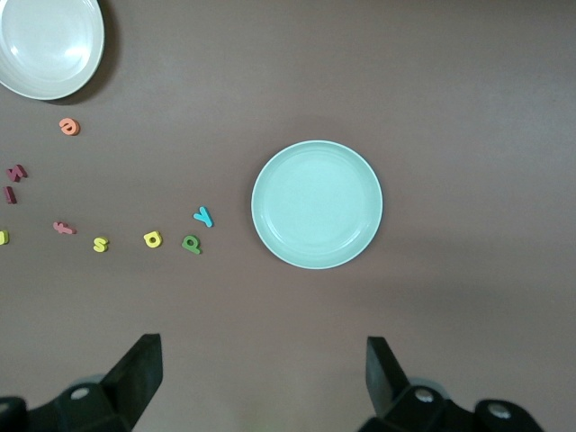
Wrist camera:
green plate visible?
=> yes
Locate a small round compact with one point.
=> No small round compact in view, so I can't say.
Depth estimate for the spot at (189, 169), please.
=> 55.4 cm
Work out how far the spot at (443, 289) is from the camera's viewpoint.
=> 57.2 cm
